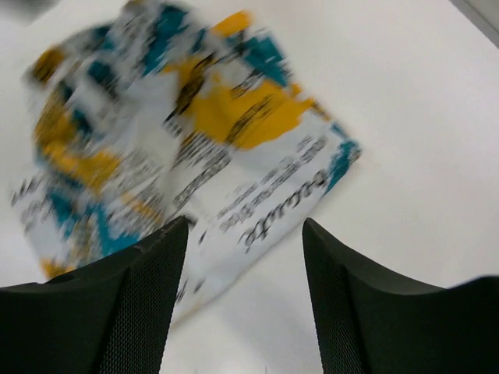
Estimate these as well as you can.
1. In the photo, does the cloth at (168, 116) appear to the left of the hand? (Y/N)
Y.
2. How far ahead along the tool axis is the cloth from the TCP? [cm] Leave out the unit.
16.1
